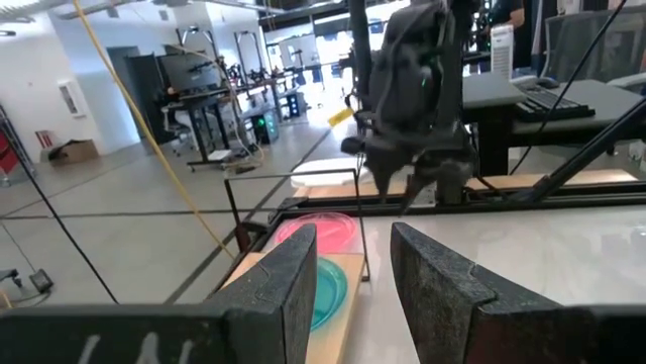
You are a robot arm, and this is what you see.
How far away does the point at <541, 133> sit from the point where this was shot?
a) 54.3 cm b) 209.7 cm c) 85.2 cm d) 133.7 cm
c

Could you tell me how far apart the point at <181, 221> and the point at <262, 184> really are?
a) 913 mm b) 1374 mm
a

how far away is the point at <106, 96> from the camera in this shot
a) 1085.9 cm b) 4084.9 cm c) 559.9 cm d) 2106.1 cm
c

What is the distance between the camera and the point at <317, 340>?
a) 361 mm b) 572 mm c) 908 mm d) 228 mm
a

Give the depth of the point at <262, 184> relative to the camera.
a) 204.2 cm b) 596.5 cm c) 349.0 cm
c

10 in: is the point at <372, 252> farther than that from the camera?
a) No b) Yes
b

